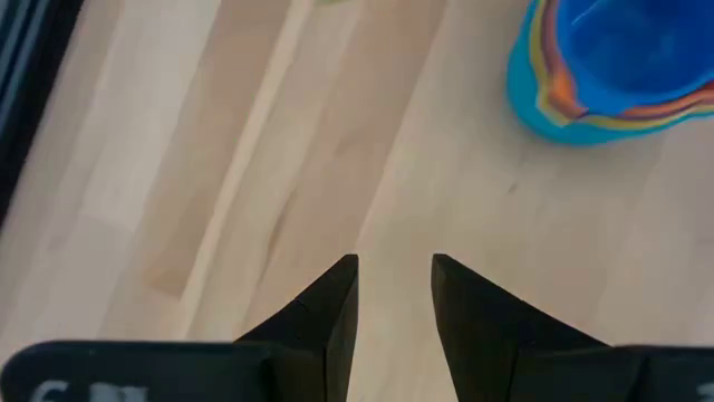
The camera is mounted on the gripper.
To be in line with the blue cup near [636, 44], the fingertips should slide 0.114 m to the right.
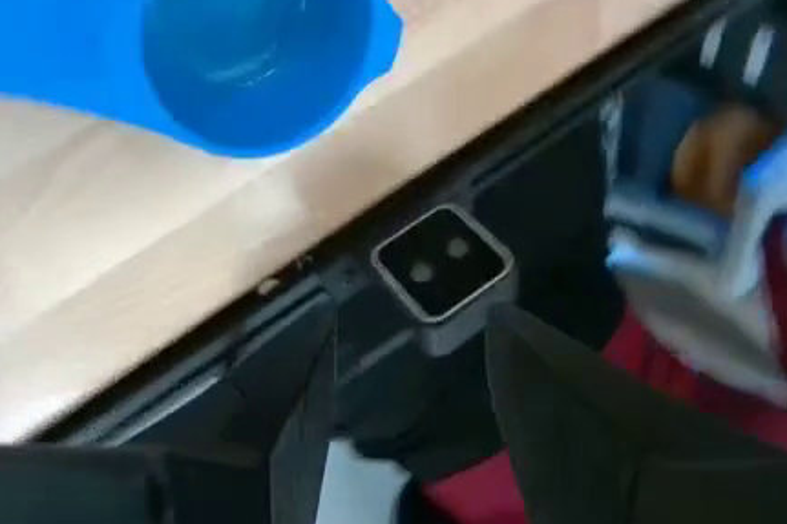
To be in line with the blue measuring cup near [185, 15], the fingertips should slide 0.054 m to the left.
